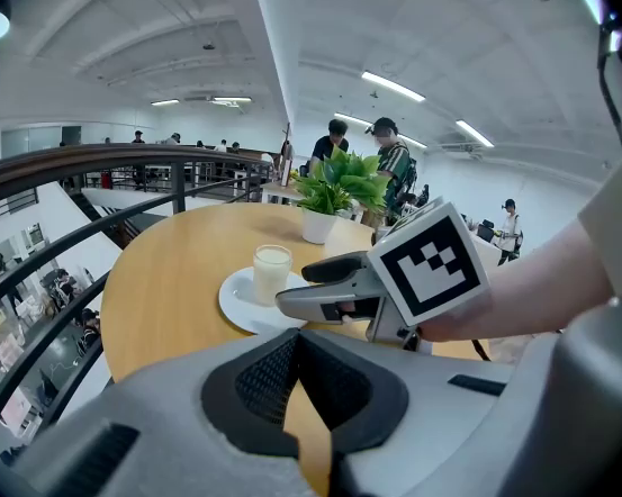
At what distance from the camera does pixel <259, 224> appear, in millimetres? The camera is 552 mm from pixel <259, 224>.
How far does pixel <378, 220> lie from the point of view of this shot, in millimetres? About 1743 mm from the camera.
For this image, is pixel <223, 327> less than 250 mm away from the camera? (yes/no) Yes.
